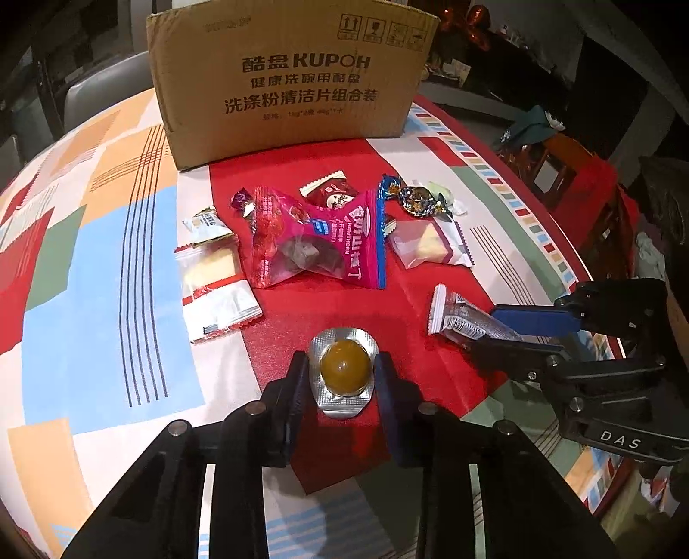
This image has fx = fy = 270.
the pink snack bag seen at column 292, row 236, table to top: 1.5in
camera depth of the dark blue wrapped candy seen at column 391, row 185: 7.5in
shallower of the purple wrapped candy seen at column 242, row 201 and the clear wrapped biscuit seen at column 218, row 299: the clear wrapped biscuit
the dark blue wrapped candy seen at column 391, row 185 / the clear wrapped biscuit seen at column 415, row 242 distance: 2.2in
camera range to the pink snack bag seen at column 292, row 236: 5.2in
